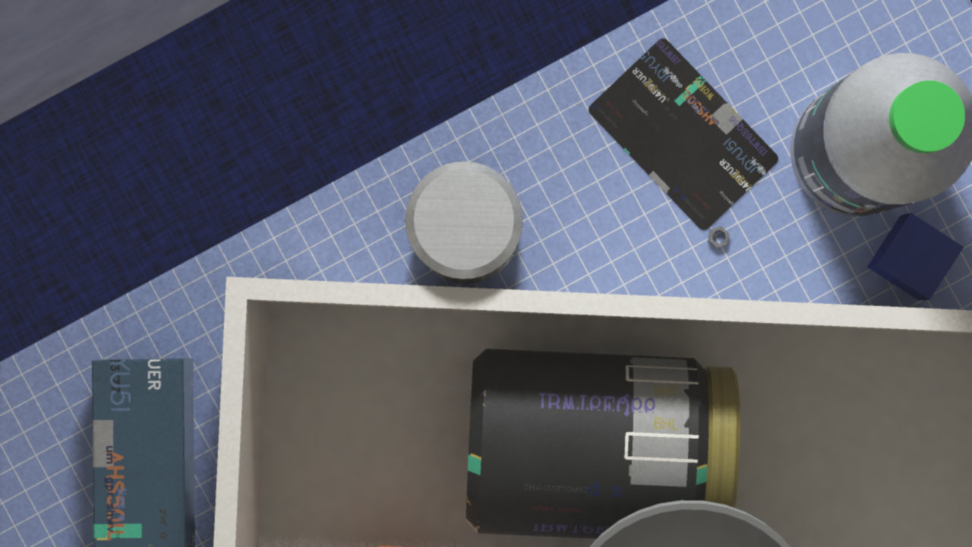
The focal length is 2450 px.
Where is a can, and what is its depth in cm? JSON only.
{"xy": [464, 222], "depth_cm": 110.1}
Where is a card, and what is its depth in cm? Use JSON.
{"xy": [683, 134], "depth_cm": 123.5}
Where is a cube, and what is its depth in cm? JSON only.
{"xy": [915, 257], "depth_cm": 120.4}
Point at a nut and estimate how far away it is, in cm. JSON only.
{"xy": [724, 241], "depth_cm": 123.0}
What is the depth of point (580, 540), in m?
1.229
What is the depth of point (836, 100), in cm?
109.3
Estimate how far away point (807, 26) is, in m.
1.237
